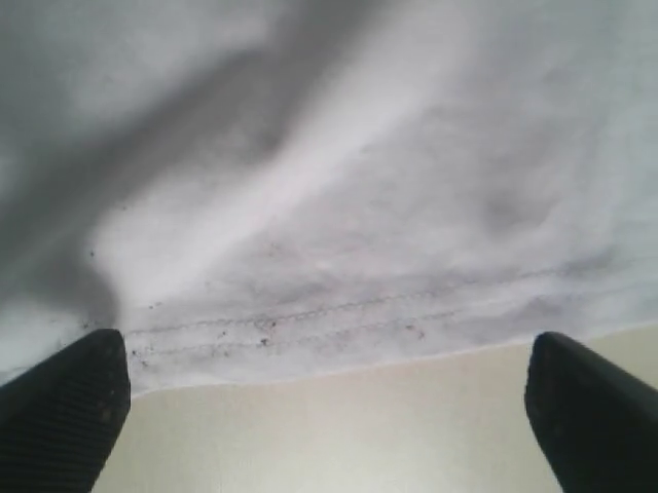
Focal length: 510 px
> how far is the stitched hem @ [360, 309] in front of gripper along the direction its pointing
(Unit: cm)
3.0
> Align with the stitched hem @ [360, 309]: left or right?
right
